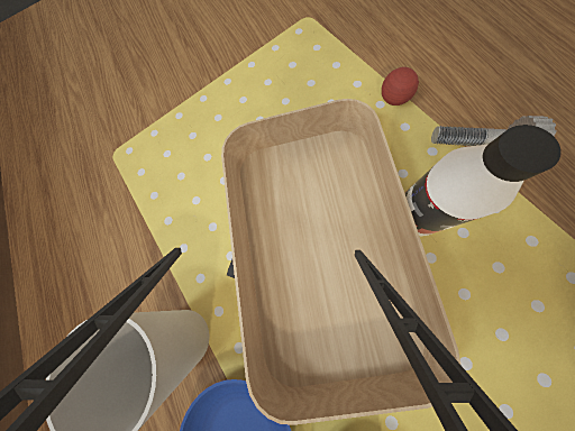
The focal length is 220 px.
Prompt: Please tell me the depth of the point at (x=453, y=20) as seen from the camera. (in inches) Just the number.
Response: 13

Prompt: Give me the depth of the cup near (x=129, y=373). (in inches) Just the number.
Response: 9

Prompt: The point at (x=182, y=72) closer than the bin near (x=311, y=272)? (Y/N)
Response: N.

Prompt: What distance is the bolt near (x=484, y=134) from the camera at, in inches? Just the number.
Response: 9

